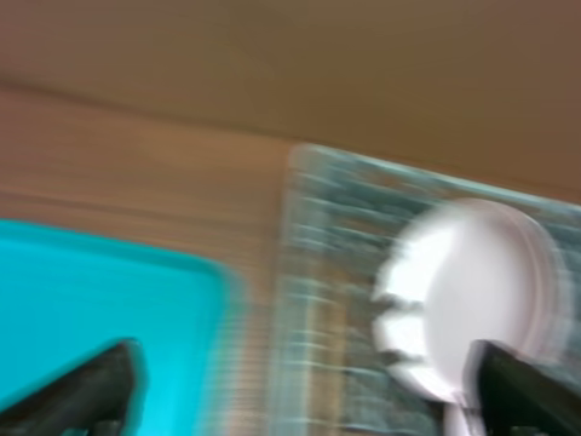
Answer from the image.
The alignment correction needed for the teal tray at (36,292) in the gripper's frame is 0.25 m left and 0.15 m down.
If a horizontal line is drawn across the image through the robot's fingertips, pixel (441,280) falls above it.
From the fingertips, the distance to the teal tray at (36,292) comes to 0.37 m.
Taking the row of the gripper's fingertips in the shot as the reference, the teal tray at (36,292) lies above it.
